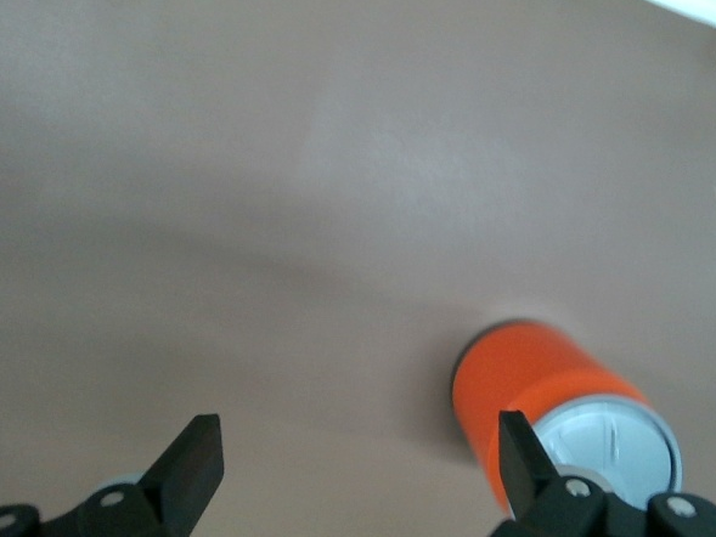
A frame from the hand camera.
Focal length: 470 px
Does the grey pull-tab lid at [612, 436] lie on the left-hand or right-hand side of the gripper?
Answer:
right
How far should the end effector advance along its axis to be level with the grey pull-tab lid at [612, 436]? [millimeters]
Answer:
238 millimetres
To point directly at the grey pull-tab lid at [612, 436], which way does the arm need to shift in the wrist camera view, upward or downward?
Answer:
down
